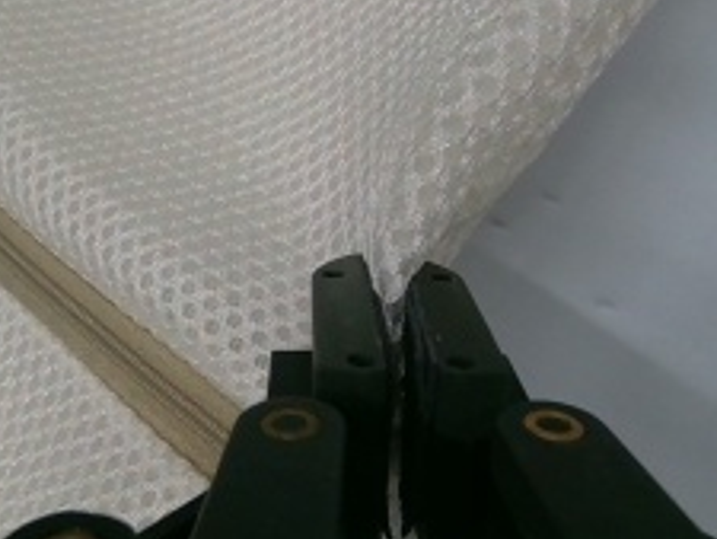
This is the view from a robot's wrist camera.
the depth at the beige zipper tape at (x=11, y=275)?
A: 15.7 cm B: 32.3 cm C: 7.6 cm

A

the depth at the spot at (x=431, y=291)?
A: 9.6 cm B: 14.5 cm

A

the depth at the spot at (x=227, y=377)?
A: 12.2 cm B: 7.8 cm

A

